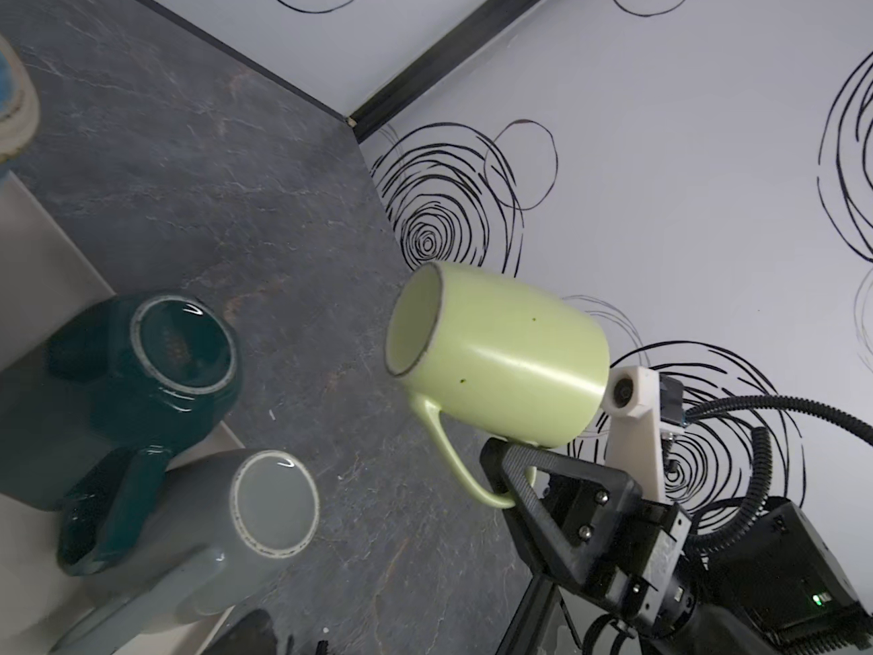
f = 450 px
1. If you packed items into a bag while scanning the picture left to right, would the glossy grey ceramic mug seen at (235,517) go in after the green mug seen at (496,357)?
no
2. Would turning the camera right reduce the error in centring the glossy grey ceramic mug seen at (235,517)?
no
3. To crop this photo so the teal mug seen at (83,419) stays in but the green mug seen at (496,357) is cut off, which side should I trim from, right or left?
right
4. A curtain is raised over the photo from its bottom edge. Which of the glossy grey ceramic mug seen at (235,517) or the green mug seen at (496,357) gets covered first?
the glossy grey ceramic mug
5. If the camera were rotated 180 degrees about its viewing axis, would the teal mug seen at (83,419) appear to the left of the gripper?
no
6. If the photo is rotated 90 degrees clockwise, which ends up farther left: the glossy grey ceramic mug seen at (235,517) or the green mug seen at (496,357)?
the glossy grey ceramic mug
